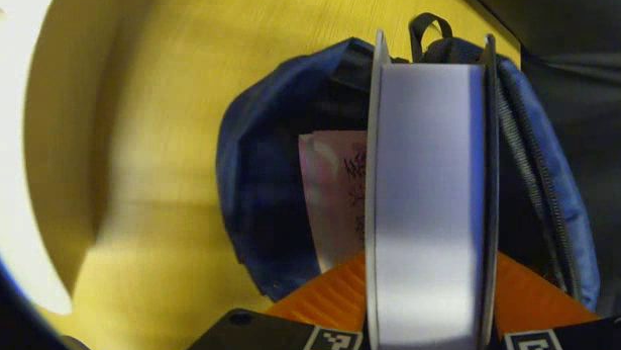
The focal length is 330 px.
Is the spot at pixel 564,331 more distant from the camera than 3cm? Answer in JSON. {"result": true}
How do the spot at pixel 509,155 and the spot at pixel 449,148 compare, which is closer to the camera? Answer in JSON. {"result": "spot at pixel 449,148"}
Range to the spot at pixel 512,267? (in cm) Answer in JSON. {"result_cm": 10.1}
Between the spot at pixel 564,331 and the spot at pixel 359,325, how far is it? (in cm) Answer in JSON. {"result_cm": 5.7}
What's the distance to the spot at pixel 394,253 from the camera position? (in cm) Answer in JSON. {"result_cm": 8.8}
